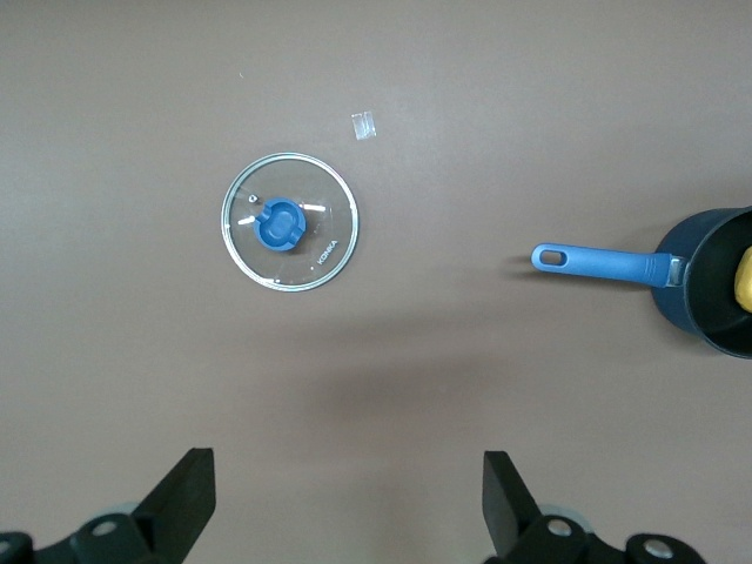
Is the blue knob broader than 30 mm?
yes
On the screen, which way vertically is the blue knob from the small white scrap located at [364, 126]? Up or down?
down
